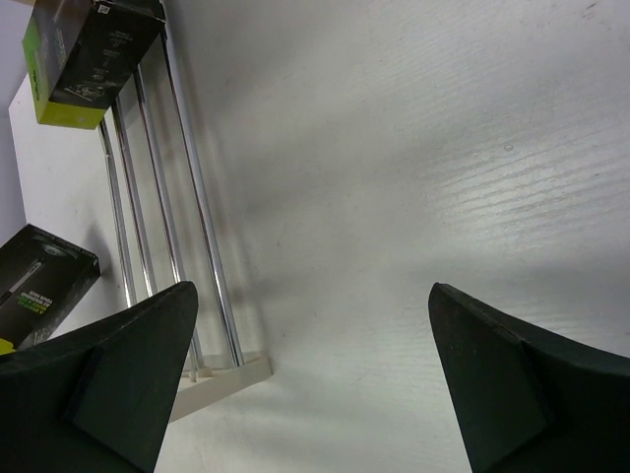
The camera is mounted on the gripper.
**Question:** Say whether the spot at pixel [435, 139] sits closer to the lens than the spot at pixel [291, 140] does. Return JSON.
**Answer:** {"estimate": true}

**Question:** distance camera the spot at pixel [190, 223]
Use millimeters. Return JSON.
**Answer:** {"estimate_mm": 367}

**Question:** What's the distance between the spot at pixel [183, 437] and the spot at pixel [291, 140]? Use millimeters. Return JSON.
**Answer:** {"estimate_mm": 345}

